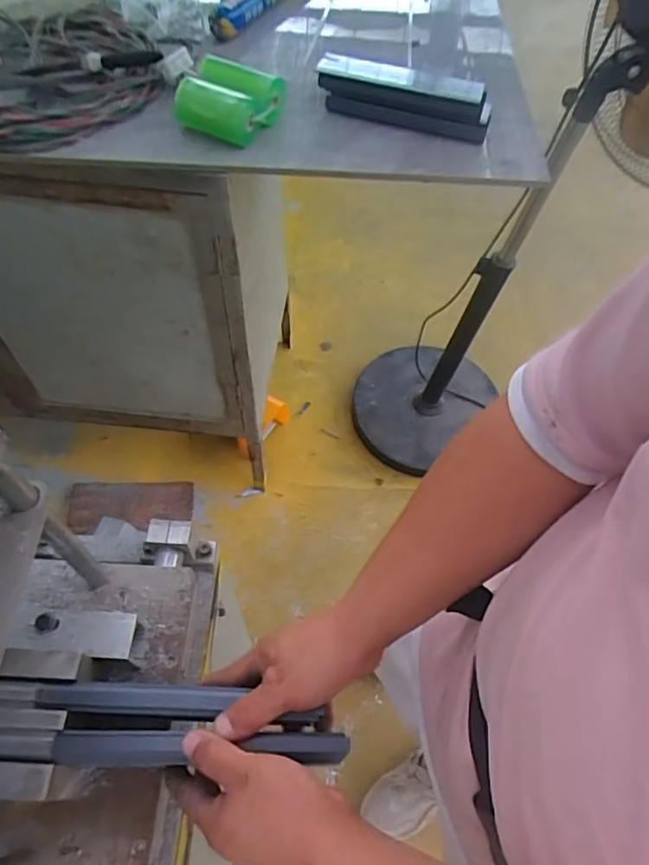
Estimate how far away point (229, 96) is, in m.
0.727
